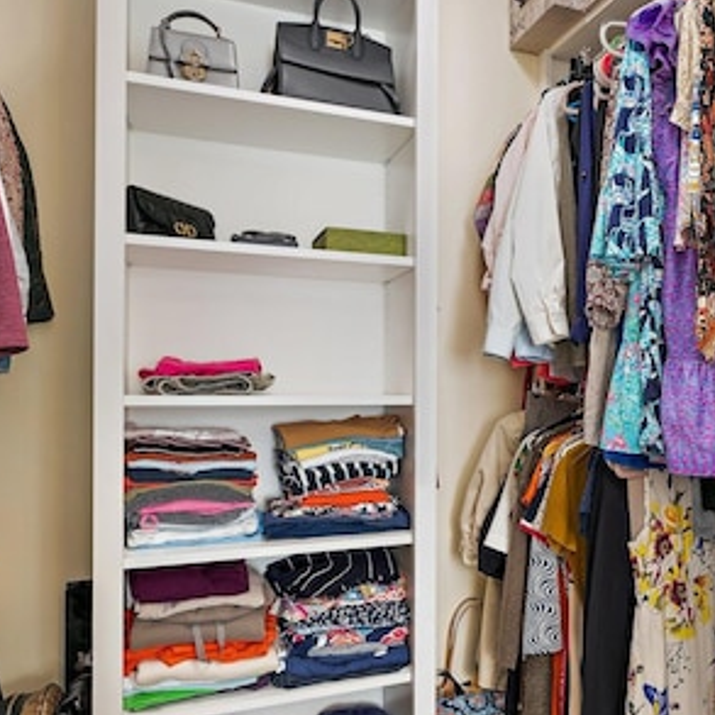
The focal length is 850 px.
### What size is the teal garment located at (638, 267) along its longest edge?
Maybe 0.81 m.

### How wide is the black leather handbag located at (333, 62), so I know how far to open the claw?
Somewhere near 0.29 m.

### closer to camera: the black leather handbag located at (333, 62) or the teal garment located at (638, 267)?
The teal garment is closer.

